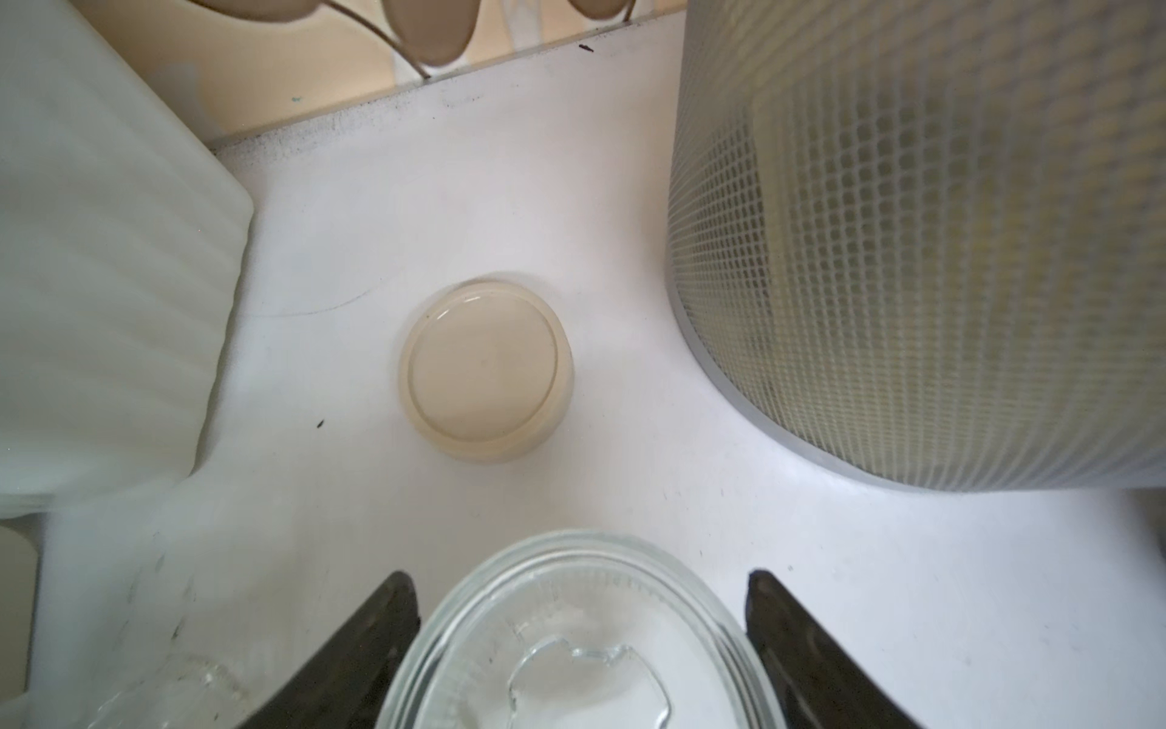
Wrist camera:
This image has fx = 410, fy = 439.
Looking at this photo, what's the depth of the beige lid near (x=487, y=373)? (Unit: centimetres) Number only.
20.1

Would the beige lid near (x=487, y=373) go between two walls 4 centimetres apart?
no

